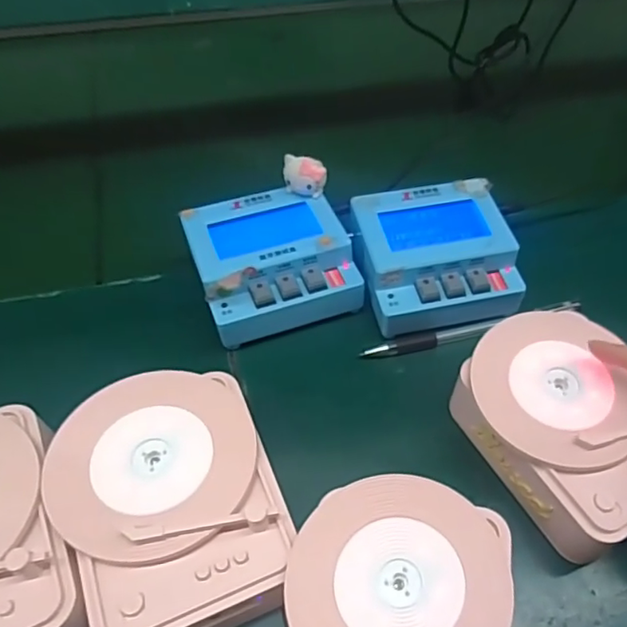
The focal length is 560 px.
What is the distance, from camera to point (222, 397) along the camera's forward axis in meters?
0.308

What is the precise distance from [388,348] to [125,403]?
0.537 feet

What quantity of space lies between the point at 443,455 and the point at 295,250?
0.164 m

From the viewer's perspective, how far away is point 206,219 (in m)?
0.408

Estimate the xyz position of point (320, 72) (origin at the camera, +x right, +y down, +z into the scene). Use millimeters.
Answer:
(12, -283, 709)

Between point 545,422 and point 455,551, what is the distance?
8.9 centimetres

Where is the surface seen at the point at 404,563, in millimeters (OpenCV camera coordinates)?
(42, 116, 246)

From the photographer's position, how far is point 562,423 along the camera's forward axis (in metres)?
0.285

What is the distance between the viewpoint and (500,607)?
0.756 ft

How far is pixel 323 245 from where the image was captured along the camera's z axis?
0.382 metres

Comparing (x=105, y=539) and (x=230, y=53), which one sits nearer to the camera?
(x=105, y=539)

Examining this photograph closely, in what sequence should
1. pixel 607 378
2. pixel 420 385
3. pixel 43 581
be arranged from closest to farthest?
pixel 43 581, pixel 607 378, pixel 420 385

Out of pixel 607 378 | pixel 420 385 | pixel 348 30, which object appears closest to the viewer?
pixel 607 378

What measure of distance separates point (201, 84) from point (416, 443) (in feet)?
1.806

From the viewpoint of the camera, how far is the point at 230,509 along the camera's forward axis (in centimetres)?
26.9

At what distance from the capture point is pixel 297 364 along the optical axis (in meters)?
0.376

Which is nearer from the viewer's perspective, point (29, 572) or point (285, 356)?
point (29, 572)

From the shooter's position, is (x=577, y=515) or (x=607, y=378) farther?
(x=607, y=378)

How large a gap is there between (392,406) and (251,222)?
6.36 inches

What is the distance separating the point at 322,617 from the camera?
0.768 ft

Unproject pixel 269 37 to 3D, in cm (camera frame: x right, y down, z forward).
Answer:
(-4.7, -31.2, 69.5)

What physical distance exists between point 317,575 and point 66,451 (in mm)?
141

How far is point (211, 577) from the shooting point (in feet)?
0.836
